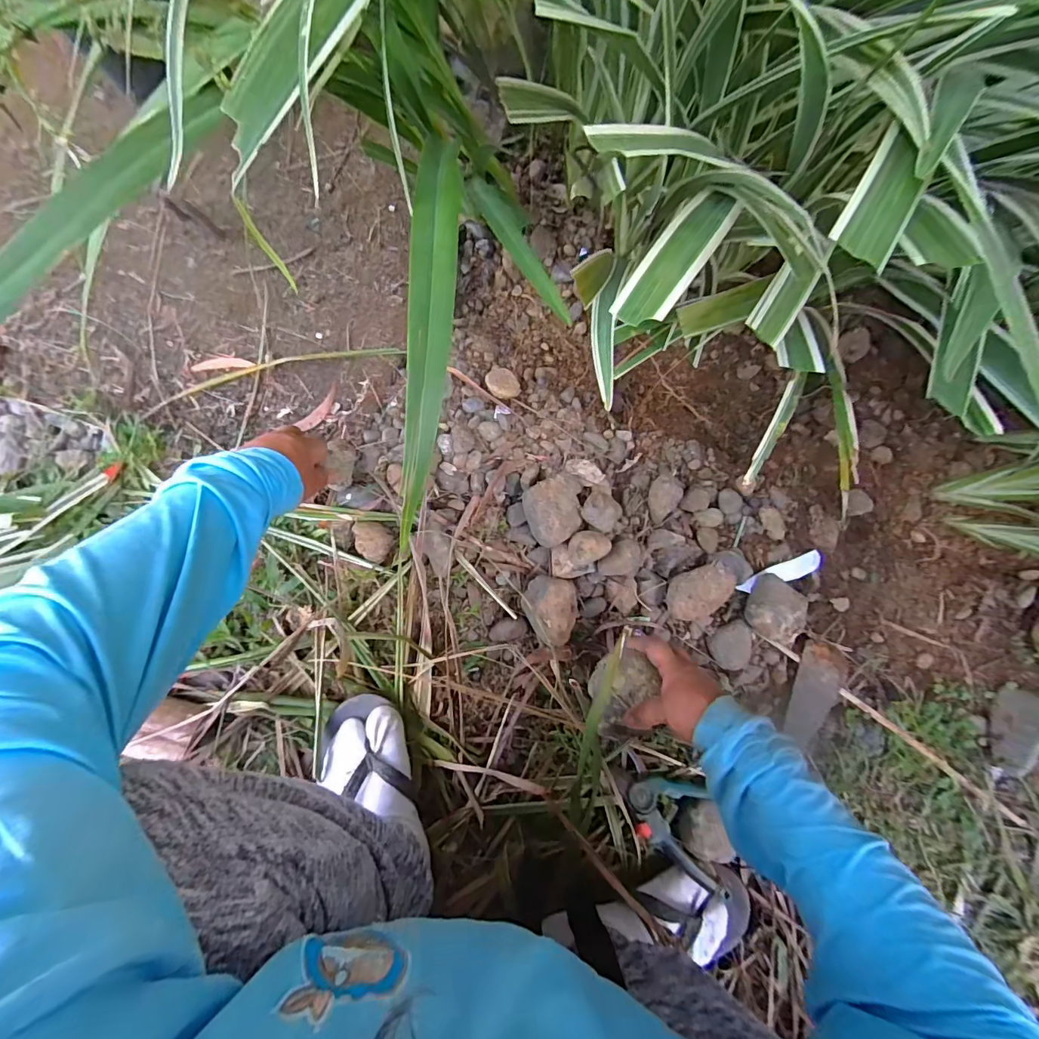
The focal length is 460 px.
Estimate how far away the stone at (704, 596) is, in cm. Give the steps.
Opposite edges: (666, 592), (733, 592)
Actual size ~ 7.9 cm
Size in the image = 733 - 666 = 67 px
Depth = focal length * actual size / size in the image = 460 * 7.9 / 67 = 54.2 cm
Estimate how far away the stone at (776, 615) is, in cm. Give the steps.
Opposite edges: (748, 596), (806, 626)
Actual size ~ 7.9 cm
Size in the image = sqrt((806 - 748)**2 + (626 - 596)**2) = 65 px
Depth = focal length * actual size / size in the image = 460 * 7.9 / 65 = 55.9 cm
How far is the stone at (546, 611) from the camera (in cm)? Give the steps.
Opposite edges: (551, 576), (551, 648)
Actual size ~ 8.5 cm
Size in the image = 648 - 576 = 72 px
Depth = focal length * actual size / size in the image = 460 * 8.5 / 72 = 54.3 cm
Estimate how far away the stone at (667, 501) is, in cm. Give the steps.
Opposite edges: (661, 474), (660, 523)
Actual size ~ 6.1 cm
Size in the image = sqrt((661 - 660)**2 + (523 - 474)**2) = 49 px
Depth = focal length * actual size / size in the image = 460 * 6.1 / 49 = 57.3 cm
